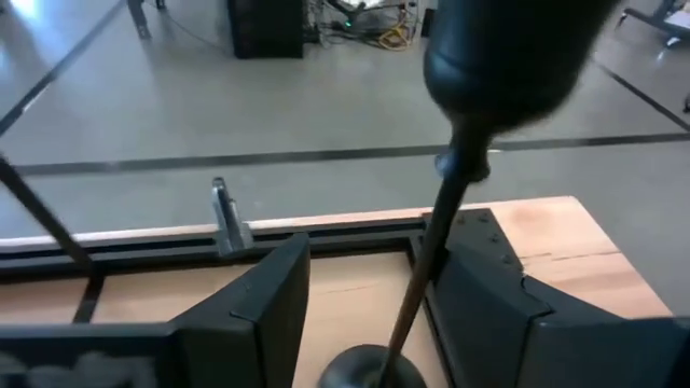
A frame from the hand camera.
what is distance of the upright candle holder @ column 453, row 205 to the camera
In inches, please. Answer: Around 3.5 in.
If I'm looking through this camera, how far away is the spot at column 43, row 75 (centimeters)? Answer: Around 204.4 cm.
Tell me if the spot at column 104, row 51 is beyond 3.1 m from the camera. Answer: Nope.
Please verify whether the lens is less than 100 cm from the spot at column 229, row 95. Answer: Nope.
